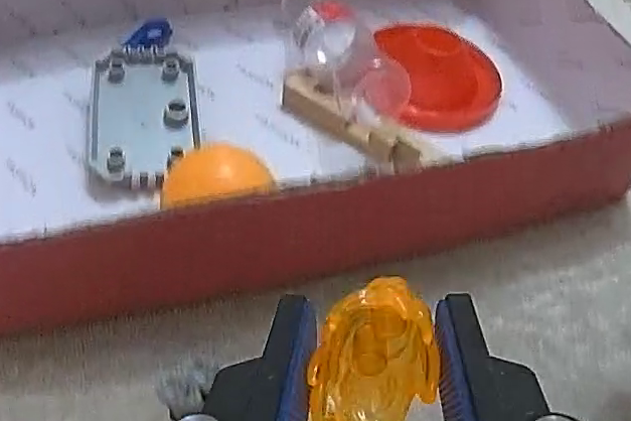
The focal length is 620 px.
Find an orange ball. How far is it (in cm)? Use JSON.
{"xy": [218, 173], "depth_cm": 18.9}
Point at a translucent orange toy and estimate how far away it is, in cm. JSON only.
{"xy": [374, 375], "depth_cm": 11.7}
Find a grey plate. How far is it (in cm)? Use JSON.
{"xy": [143, 123], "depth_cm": 23.4}
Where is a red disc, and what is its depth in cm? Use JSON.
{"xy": [440, 73], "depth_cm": 28.7}
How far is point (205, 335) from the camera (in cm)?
19.1
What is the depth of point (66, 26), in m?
0.278
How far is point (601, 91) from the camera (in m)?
0.272
